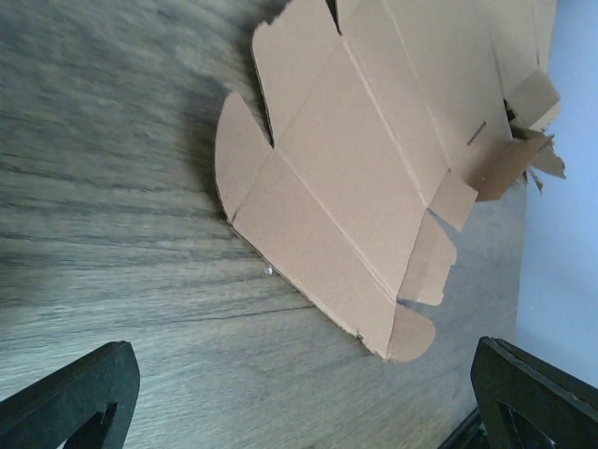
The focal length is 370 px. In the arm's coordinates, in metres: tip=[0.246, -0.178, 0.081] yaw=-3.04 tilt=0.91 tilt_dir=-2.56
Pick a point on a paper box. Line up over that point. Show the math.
Paper box: pixel (383, 93)
Spot straight below the gripper: (162, 309)
Error right in the picture ~ 0.170 m
Error up in the picture ~ 0.121 m
Picture right, in the arm's axes = (cos(yaw), sin(yaw)) = (cos(-3.04), sin(-3.04)) = (-0.995, -0.101)
Picture up, in the arm's axes = (-sin(yaw), cos(yaw)) = (0.101, -0.995)
Move = error right * picture right + error up * picture up = 0.170 * (-0.995, -0.101) + 0.121 * (0.101, -0.995) = (-0.157, -0.138) m
New position = tip + move = (0.246, -0.178) + (-0.157, -0.138) = (0.089, -0.316) m
Length of the move = sqrt((-0.157)**2 + (-0.138)**2) = 0.209 m
Lined up to begin with (within 0.02 m)? 0.209 >= 0.02, so no
